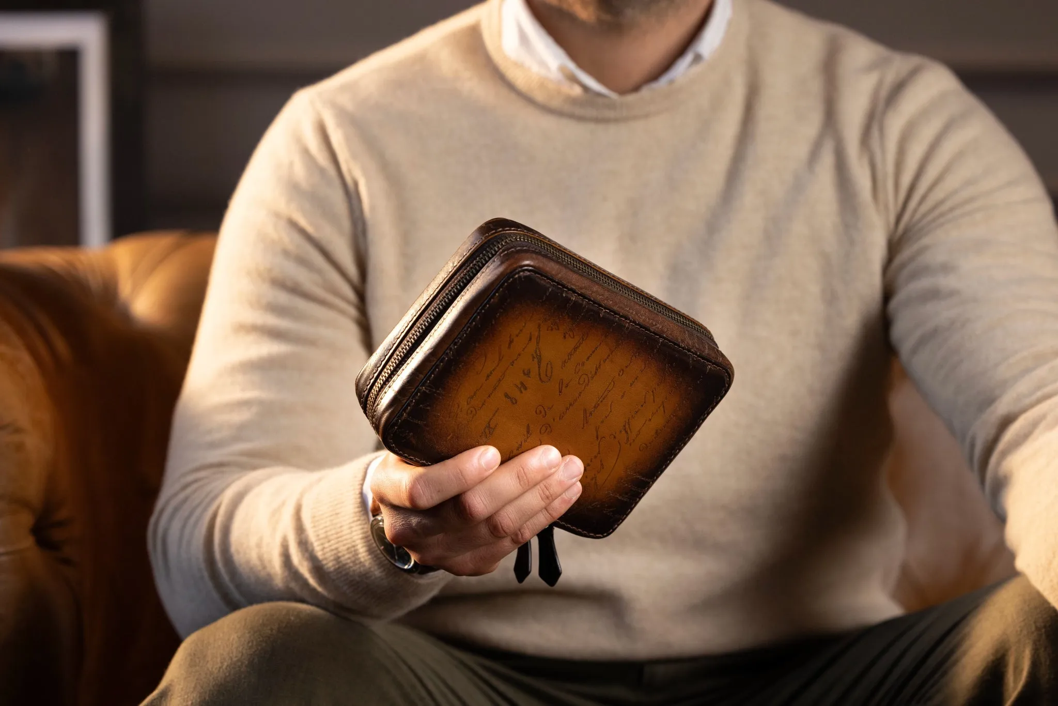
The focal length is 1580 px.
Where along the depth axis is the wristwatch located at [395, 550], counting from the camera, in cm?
107.9
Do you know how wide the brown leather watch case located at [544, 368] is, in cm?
17.0
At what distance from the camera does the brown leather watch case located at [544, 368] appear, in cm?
98.6
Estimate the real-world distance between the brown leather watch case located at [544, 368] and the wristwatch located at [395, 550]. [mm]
185
